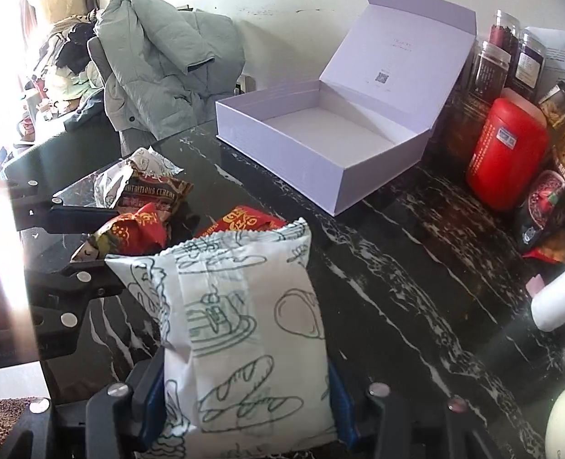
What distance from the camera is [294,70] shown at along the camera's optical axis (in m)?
0.79

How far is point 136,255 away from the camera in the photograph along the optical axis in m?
0.14

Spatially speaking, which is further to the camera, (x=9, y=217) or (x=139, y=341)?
(x=139, y=341)

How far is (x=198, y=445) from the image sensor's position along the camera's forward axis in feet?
0.21

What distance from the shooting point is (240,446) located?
6.6 centimetres

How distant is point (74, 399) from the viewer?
141 mm

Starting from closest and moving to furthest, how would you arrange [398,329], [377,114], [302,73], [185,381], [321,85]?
1. [185,381]
2. [398,329]
3. [377,114]
4. [321,85]
5. [302,73]

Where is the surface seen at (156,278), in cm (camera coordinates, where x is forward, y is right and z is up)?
(8.6, -4.2, -1.6)

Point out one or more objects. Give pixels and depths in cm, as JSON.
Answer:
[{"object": "white packet", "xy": [241, 339], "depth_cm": 8.0}, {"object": "grey-green jacket", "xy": [168, 65], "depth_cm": 73.0}]

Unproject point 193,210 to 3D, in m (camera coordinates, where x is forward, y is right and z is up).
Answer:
(0.287, -0.094, 0.021)

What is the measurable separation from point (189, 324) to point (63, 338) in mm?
54

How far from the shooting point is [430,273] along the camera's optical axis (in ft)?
0.82

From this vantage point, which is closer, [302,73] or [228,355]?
[228,355]

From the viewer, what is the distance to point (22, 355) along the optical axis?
6.1 centimetres

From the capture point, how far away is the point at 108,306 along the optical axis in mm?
201

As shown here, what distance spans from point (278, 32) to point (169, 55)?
0.35 m

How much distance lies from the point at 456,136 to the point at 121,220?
1.574ft
